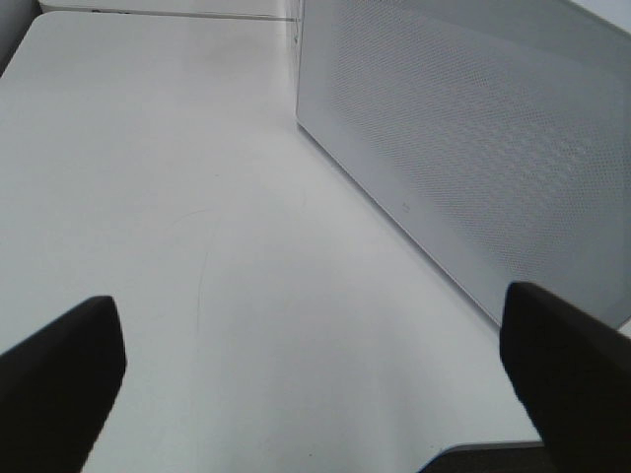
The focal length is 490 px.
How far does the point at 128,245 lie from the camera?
0.426 m

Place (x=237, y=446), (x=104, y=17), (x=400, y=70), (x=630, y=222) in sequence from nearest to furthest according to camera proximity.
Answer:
(x=630, y=222)
(x=237, y=446)
(x=400, y=70)
(x=104, y=17)

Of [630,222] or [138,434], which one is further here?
[138,434]

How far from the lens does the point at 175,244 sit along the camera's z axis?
430 millimetres

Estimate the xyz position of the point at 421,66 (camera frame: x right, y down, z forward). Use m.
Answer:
(0.078, -0.107, 0.352)

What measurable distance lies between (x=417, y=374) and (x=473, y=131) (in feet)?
0.602

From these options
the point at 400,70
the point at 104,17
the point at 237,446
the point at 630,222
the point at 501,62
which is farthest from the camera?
the point at 104,17

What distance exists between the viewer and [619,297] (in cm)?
28.6

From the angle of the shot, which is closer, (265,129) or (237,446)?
(237,446)

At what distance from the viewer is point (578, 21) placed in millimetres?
250

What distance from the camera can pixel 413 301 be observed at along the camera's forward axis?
0.410 m

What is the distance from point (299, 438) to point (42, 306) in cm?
22.2

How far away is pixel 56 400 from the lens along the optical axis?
93 millimetres

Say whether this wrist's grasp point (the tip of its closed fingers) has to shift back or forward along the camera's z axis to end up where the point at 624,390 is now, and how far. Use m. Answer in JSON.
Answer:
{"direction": "back", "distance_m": 0.042}

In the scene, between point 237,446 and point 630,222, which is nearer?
point 630,222

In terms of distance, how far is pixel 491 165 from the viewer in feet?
1.087

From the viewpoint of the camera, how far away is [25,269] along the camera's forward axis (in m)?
0.403

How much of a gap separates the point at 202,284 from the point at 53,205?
0.544ft

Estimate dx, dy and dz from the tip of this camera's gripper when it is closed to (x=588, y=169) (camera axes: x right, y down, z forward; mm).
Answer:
(153, -57, 153)

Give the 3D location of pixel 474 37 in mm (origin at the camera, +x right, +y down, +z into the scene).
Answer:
(100, -110, 305)

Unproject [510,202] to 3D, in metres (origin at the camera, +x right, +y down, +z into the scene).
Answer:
(0.132, -0.008, 0.329)

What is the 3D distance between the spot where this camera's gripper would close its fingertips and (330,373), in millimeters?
258

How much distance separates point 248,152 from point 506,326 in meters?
0.422

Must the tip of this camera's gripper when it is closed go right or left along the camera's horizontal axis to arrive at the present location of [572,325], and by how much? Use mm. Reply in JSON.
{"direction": "right", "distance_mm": 50}

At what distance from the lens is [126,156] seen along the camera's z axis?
1.633ft

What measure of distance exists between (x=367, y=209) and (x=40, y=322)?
29.1 cm

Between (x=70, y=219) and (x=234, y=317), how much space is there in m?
0.181
